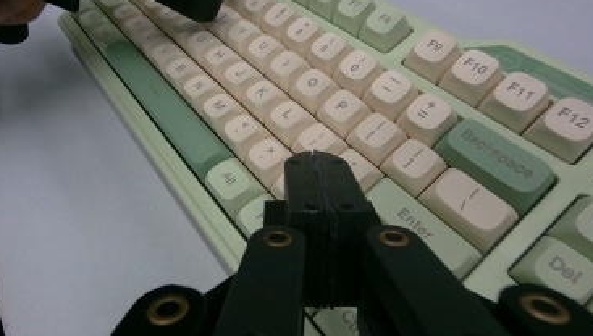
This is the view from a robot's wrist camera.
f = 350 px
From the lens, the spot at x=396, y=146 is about 139 millimeters away.
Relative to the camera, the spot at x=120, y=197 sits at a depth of 179 millimeters.
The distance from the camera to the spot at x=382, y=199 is 127 millimeters.
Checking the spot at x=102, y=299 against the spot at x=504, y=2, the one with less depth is the spot at x=102, y=299.
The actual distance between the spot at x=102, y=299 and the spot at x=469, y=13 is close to 248 millimeters.
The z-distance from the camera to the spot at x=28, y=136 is 212 millimeters.
